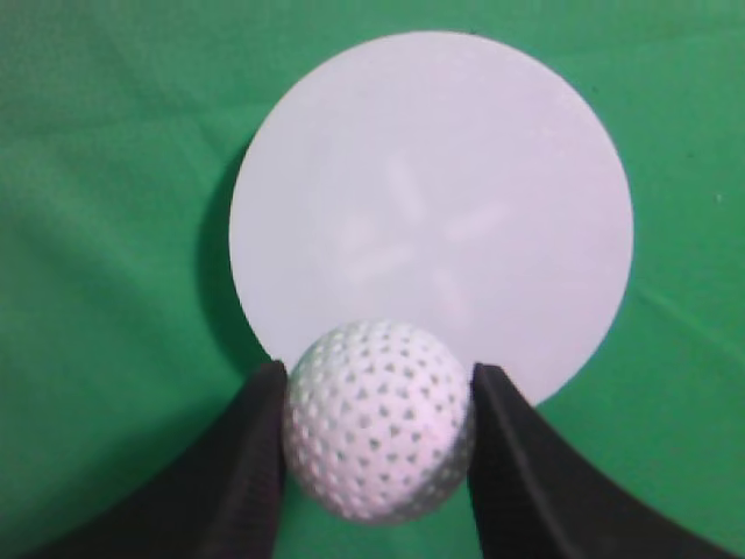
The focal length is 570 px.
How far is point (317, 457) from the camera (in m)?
0.102
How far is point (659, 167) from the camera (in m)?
0.167
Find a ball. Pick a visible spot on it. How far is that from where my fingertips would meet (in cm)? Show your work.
Where the fingertips would meet: pixel (383, 410), depth: about 12.0 cm
Ball: pixel (378, 423), depth: about 10.0 cm
Forward = object depth - fingertip depth = 10.0 - 12.0 = -2.0 cm
Right of the fingertips: about -0.1 cm
Down from the fingertips: about -0.3 cm
Straight-line distance = sqrt(forward^2 + right^2 + down^2) = sqrt((-2.0)^2 + (-0.1)^2 + (-0.3)^2) = 2.0 cm
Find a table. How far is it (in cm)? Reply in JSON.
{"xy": [94, 234], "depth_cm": 20.7}
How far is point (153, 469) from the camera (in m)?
0.212
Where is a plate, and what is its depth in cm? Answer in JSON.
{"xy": [467, 150], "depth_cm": 17.2}
